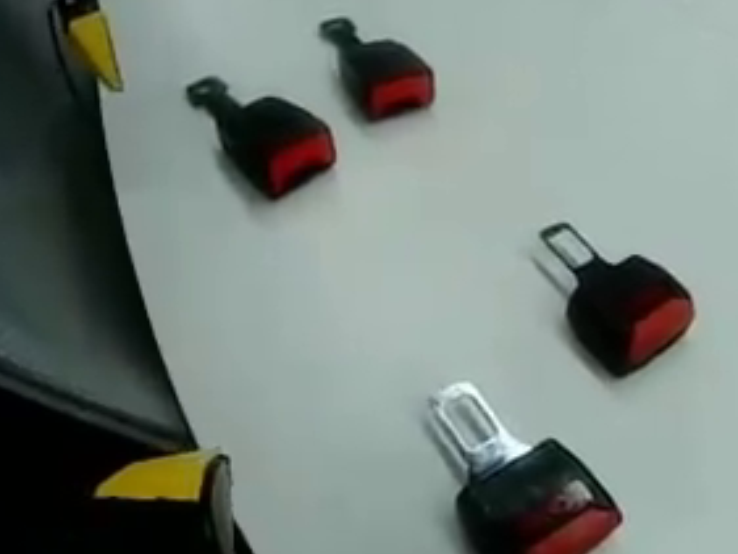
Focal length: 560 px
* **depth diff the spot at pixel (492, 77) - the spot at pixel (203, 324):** 0.140m
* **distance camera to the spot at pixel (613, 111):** 0.391m
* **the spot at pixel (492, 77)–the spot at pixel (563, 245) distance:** 0.186m
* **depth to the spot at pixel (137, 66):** 0.449m
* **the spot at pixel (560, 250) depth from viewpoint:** 0.301m
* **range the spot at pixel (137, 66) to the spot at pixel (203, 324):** 0.295m
